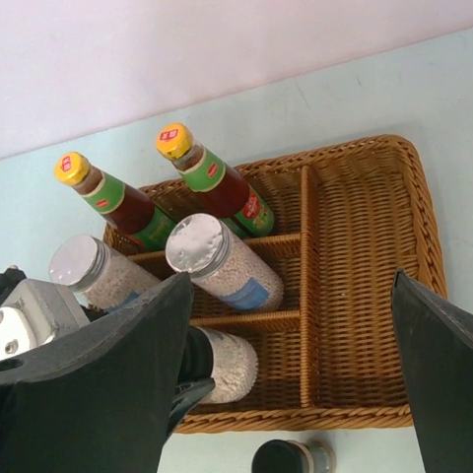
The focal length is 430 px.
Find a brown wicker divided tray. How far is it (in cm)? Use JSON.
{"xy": [344, 192], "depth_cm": 51.3}
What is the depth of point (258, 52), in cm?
61.1
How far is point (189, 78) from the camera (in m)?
0.652
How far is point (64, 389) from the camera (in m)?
0.065
